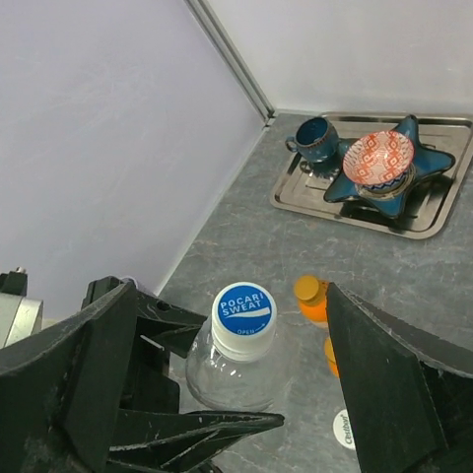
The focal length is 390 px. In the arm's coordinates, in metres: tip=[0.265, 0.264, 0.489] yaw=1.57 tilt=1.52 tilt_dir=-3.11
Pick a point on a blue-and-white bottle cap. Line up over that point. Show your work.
Blue-and-white bottle cap: at (243, 307)
Going straight down, the gripper lands at: (267, 319)
Offset right in the image ≈ -0.009 m
Offset up in the image ≈ 0.006 m
Image right, in the arm's axes = (cos(yaw), sin(yaw)) = (cos(1.57), sin(1.57)) = (0.001, 1.000)
Image up, in the arm's axes = (-sin(yaw), cos(yaw)) = (-1.000, 0.001)
Move = offset right · image right + offset up · image up = -0.009 · (0.001, 1.000) + 0.006 · (-1.000, 0.001) = (-0.006, -0.009) m
New position = tip + move = (0.265, 0.264) + (-0.006, -0.009) = (0.259, 0.255) m
Distance to move = √((-0.006)² + (-0.009)²) = 0.011 m
Lined up already (within 0.02 m)? 0.011 < 0.02, so yes
